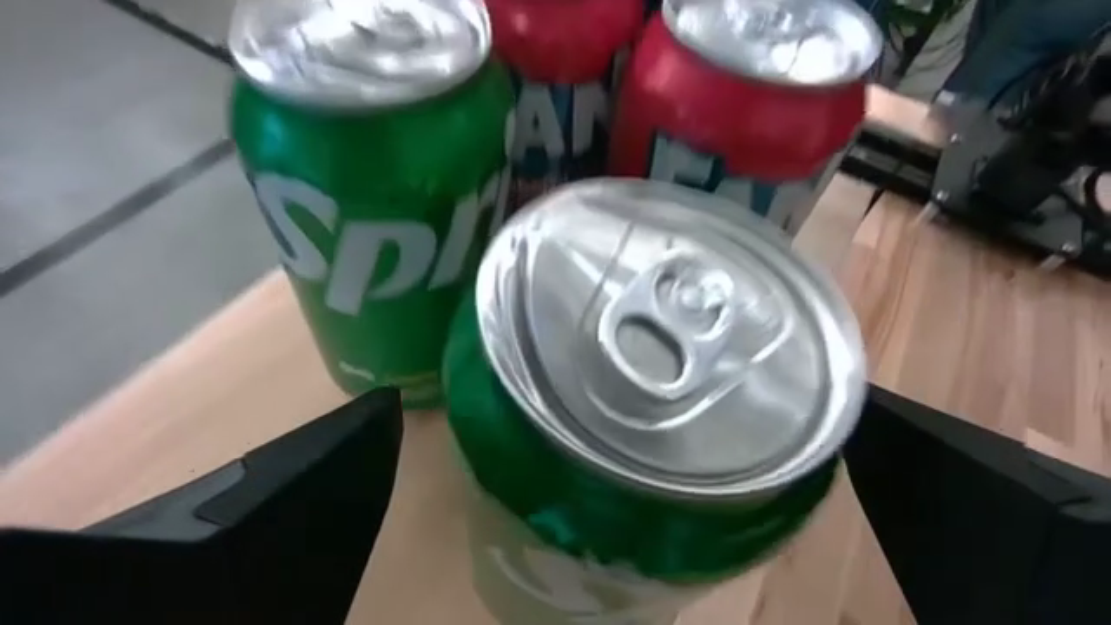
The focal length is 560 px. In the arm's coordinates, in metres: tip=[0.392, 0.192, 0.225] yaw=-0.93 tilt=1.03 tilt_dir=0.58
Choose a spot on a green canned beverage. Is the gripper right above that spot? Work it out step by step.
Green canned beverage: at (651, 391)
Spot straight below the gripper: (611, 415)
Gap right in the picture ≈ 0.000 m
Gap up in the picture ≈ -0.013 m (measured parallel to the ground, though from here the point appears above the landing spot)
Picture right, in the arm's axes = (cos(yaw), sin(yaw)) = (cos(-0.93), sin(-0.93)) = (0.598, -0.802)
Picture up, in the arm's axes = (-sin(yaw), cos(yaw)) = (0.802, 0.598)
Move = gap right * picture right + gap up * picture up = 0.000 * (0.598, -0.802) + (-0.013) * (0.802, 0.598) = (-0.010, -0.008) m
New position = tip + move = (0.392, 0.192) + (-0.010, -0.008) = (0.382, 0.184) m
Length of the move = sqrt((-0.010)^2 + (-0.008)^2) = 0.013 m
Lined up (within 0.02 m)? 0.013 < 0.02, so yes
